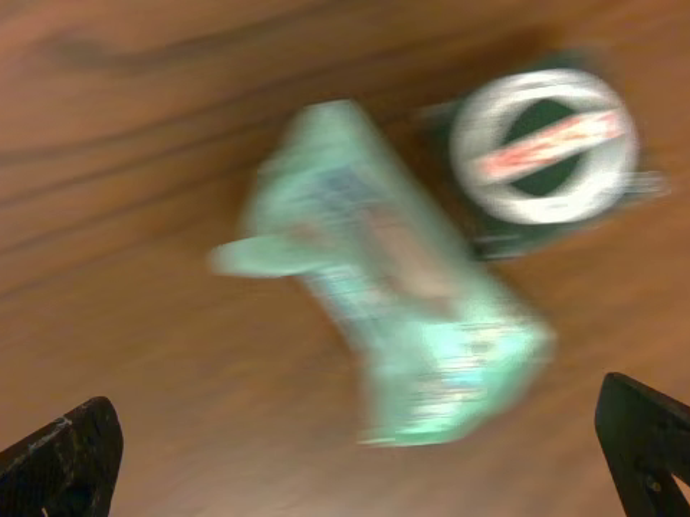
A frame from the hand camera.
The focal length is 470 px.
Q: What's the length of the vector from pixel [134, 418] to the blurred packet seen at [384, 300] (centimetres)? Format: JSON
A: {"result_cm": 10.9}
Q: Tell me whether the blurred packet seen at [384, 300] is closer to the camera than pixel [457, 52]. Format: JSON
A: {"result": true}
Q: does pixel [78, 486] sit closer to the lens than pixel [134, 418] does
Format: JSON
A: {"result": true}
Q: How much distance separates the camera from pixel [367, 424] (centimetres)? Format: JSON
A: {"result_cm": 18.3}
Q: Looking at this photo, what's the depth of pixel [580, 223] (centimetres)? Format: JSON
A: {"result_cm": 16.5}
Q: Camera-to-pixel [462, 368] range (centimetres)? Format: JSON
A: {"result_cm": 15.3}
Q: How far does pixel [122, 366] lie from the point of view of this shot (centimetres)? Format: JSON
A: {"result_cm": 18.2}
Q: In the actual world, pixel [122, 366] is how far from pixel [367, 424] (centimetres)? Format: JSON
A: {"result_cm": 9.8}
